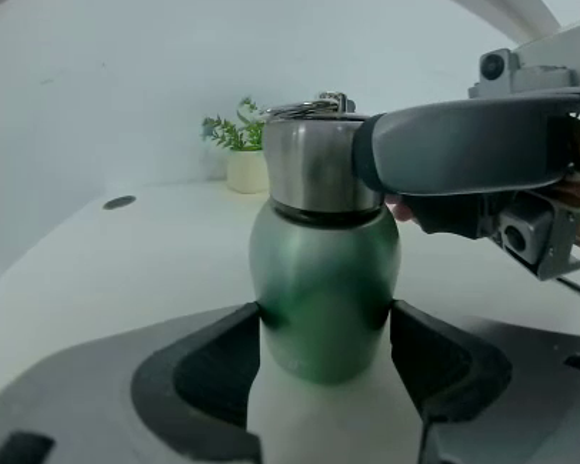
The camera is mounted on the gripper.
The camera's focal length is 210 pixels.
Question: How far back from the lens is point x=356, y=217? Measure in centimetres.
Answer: 6.9

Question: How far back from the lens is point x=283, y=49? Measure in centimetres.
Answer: 36.1

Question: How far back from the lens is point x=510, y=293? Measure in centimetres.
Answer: 14.5

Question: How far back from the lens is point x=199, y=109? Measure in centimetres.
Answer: 39.9

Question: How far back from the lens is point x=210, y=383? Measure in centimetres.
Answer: 6.3

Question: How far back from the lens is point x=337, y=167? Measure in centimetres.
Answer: 6.0

